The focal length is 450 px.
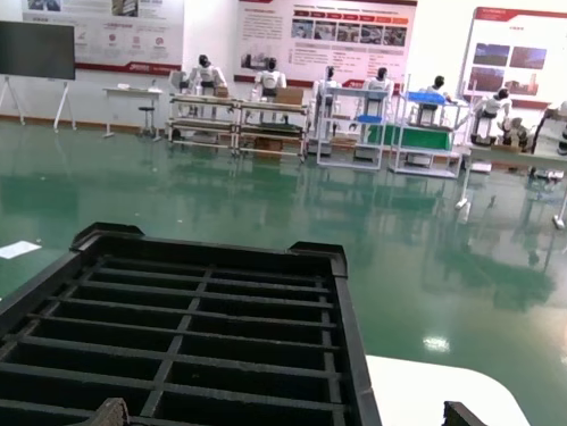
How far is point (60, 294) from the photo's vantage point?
0.457m

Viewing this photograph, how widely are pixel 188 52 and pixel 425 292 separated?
17.726 feet

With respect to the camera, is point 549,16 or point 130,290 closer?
point 130,290

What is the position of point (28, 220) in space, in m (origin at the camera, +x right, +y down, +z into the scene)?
(-1.811, 0.056, 3.050)

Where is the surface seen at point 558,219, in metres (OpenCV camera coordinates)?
(2.716, 0.069, 4.535)

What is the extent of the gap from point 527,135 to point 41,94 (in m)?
6.662

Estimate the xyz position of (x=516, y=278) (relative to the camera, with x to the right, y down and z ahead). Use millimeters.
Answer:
(1571, 447, 3080)

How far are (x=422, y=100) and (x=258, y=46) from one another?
8.149 feet

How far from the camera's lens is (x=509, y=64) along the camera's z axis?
21.649 feet

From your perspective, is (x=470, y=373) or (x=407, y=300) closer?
(x=470, y=373)

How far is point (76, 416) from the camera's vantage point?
29.4 centimetres

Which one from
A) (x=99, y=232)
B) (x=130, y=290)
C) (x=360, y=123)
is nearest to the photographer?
(x=130, y=290)

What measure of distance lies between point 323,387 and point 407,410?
0.717 feet

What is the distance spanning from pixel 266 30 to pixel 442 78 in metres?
2.663

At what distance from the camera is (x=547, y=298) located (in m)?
2.830

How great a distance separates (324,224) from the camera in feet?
12.310

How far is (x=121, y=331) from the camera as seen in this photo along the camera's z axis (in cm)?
40.2

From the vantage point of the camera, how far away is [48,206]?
11.206 ft

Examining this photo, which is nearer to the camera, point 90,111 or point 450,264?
point 450,264

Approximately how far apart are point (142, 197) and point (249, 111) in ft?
8.884

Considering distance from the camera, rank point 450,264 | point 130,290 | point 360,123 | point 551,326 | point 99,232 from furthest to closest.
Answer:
point 360,123 > point 450,264 > point 551,326 > point 99,232 > point 130,290

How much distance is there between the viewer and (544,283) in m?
3.072

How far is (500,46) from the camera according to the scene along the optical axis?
6.540 m
